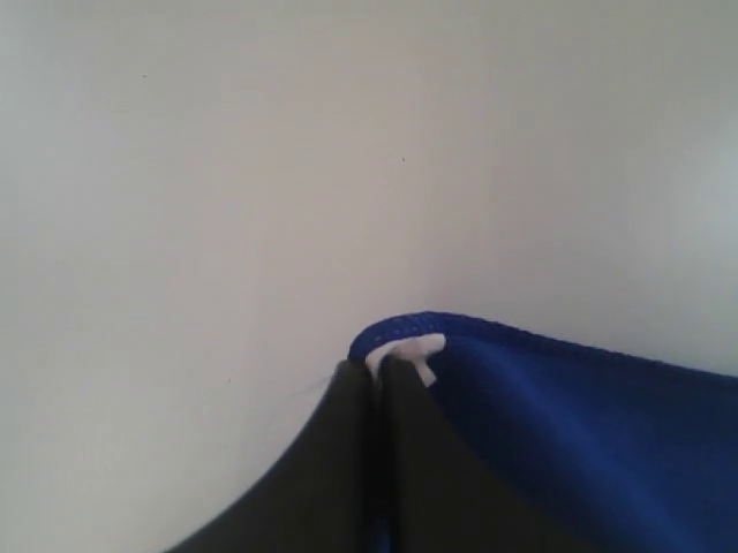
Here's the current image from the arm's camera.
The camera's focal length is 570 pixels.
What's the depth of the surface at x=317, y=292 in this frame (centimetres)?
23 centimetres.
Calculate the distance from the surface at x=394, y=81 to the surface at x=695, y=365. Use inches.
7 inches.
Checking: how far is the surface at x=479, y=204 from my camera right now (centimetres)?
25 centimetres.
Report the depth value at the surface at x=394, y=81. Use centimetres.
27 centimetres.
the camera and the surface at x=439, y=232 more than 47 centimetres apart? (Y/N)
N.
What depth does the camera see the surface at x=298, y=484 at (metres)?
0.07 metres.
